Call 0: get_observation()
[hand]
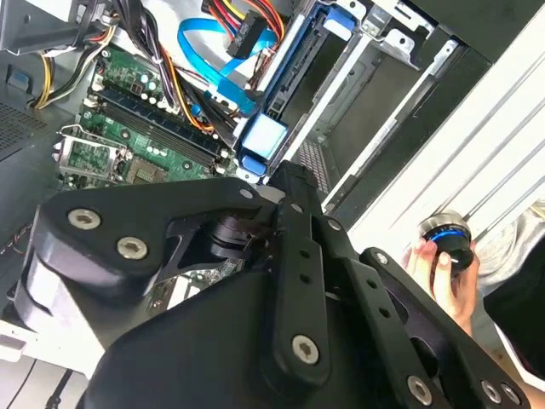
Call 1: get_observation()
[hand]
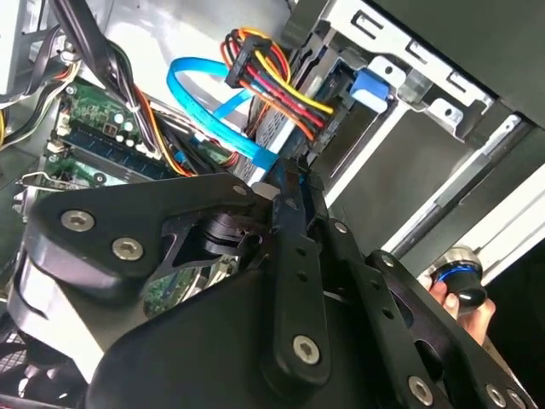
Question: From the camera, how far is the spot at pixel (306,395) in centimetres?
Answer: 5.9

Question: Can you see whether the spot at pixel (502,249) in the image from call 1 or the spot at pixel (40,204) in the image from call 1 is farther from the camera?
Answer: spot at pixel (502,249) in the image from call 1

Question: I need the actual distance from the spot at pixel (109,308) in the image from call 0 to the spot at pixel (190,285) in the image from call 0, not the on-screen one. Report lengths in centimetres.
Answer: 44.3

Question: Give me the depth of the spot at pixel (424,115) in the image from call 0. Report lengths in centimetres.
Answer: 20.2

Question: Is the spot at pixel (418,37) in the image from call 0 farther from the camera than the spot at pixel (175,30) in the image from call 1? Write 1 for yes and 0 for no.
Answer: 0

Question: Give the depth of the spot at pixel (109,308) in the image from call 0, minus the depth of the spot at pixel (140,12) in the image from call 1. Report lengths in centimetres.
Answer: -20.0

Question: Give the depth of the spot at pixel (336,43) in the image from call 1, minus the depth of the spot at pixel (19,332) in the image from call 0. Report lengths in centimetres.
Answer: -16.4

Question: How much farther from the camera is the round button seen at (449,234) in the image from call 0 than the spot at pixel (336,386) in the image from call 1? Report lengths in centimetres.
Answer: 36.1

